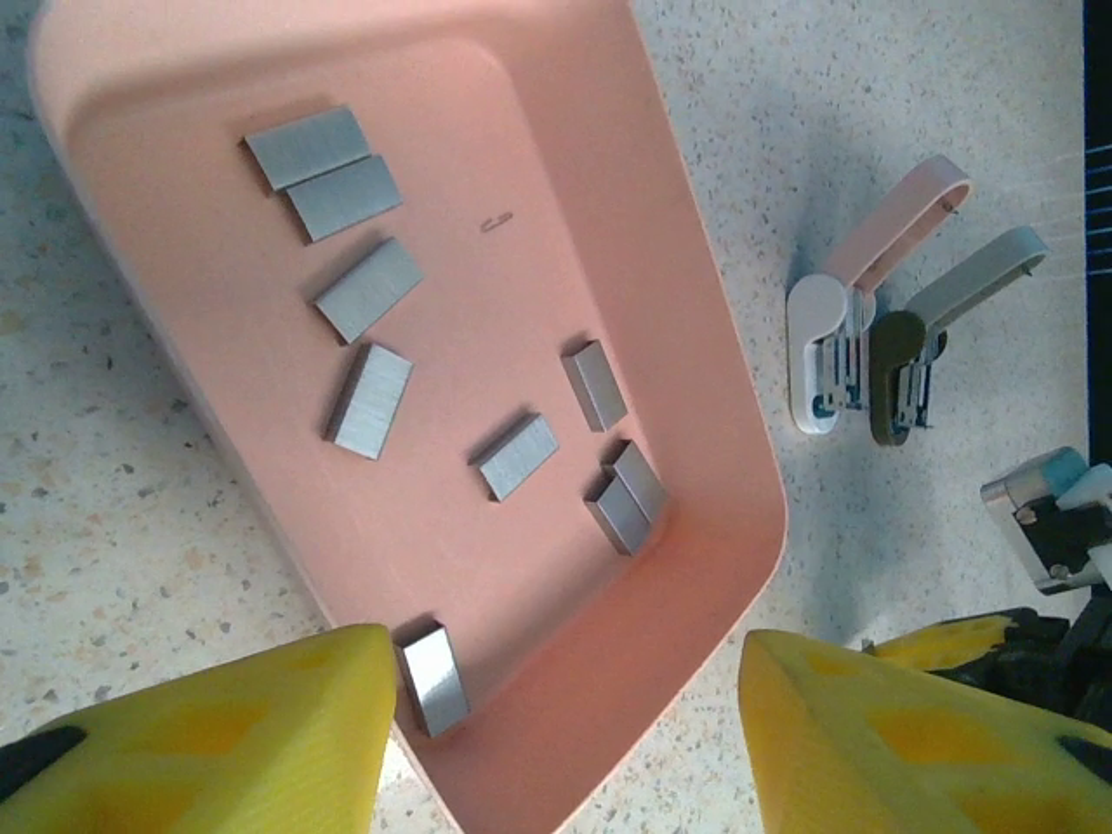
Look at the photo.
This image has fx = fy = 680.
Query: Give me the direct distance from the strip at (x=365, y=294) to the salmon-pink rectangular tray at (x=515, y=120).
[a] 7.4 cm
[b] 10.7 cm
[c] 15.5 cm
Result: a
Query: Give me the width of the strip at (x=365, y=294), please.
[a] 2.5 cm
[b] 1.2 cm
Result: b
